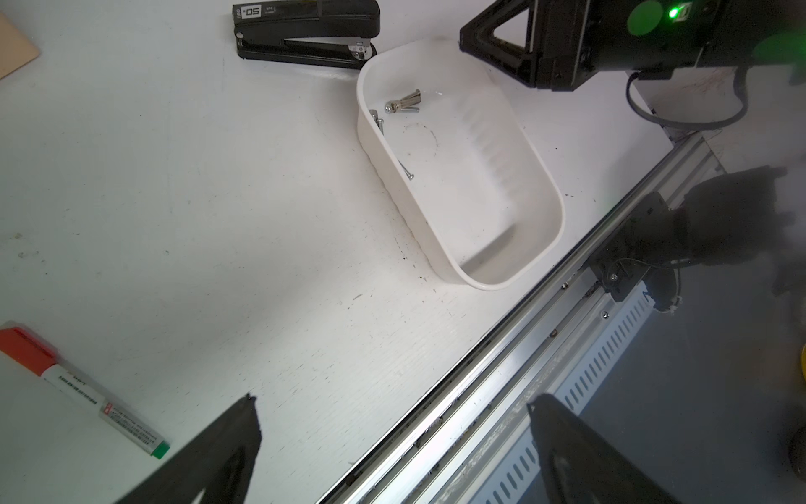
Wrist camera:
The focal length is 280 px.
[INFO] the black stapler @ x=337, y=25 side-to-side offset from the fingertips (mm): 64 left
[INFO] the black stapler approach depth from the gripper tips (mm): 300
[INFO] the black stapler above/below tool axis (wrist cam) (mm): 150 up
